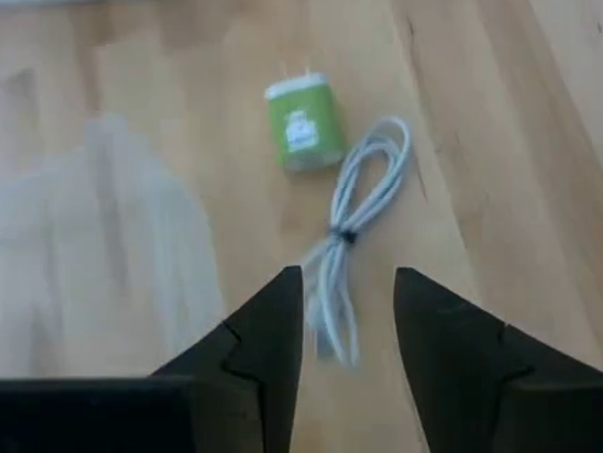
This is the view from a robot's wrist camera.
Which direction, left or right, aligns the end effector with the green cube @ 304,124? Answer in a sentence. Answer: To center on the green cube @ 304,124, the arm must translate left.
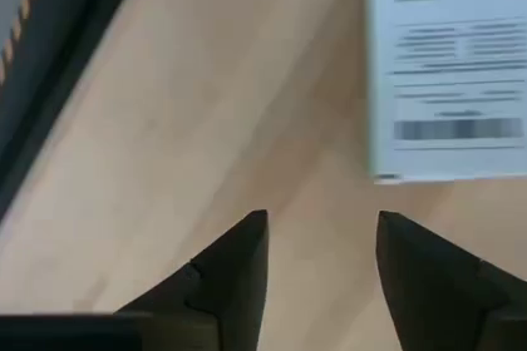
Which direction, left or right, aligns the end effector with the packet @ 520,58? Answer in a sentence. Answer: To center on the packet @ 520,58, the arm must translate right.
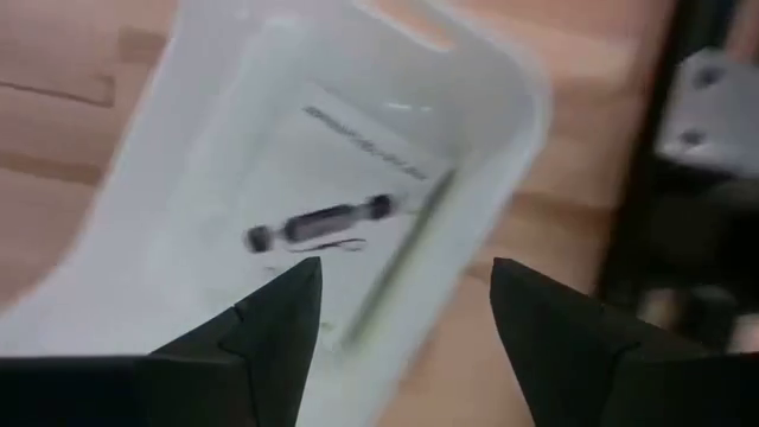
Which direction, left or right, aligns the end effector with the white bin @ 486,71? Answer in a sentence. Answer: To center on the white bin @ 486,71, the arm must translate right.
